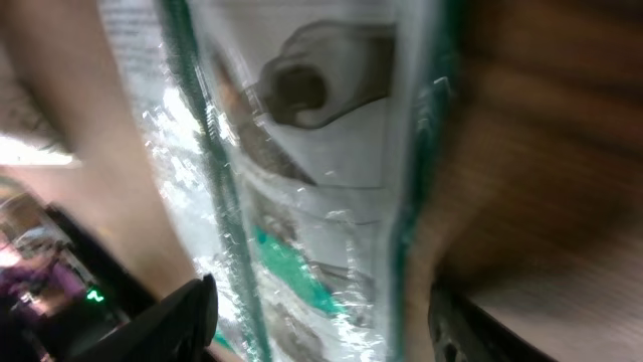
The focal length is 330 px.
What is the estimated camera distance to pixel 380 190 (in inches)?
3.54

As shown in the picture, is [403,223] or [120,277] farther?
[120,277]

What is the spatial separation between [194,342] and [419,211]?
67 mm

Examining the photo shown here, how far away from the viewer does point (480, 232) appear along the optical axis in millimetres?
78

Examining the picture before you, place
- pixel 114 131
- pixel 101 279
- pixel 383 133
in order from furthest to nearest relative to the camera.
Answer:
pixel 101 279, pixel 114 131, pixel 383 133

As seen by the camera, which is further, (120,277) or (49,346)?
(120,277)

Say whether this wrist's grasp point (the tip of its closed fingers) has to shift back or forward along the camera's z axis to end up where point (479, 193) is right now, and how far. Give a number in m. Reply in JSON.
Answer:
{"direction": "back", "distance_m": 0.021}

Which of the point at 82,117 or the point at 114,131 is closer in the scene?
the point at 114,131

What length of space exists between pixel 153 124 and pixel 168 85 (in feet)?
0.11

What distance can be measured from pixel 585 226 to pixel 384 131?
45 millimetres

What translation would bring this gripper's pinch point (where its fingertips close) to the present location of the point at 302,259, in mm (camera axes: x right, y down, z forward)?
(-6, -4, 31)

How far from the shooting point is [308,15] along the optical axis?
7.8 centimetres

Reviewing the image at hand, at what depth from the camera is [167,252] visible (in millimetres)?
249

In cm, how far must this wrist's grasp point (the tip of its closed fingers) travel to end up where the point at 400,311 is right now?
3.3

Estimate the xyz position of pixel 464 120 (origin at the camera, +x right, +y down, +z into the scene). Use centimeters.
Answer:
(3.1, -1.3, 6.9)

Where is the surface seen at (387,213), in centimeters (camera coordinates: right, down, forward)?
(1.9, 1.0, 9.2)

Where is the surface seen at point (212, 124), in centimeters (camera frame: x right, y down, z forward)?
(-4.1, -2.1, 12.5)

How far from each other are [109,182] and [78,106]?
0.220 feet

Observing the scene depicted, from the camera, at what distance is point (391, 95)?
7.5 cm

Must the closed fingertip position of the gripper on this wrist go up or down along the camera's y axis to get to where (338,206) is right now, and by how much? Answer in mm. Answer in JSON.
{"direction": "up", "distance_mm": 27}

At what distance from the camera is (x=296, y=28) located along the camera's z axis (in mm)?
81

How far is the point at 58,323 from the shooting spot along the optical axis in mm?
355

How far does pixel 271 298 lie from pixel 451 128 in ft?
0.40

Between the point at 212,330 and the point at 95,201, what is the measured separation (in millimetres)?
299

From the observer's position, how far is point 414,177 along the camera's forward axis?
0.271ft

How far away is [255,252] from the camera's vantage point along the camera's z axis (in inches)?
5.80

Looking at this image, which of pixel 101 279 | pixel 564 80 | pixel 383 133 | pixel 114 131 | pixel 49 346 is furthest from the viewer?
pixel 101 279
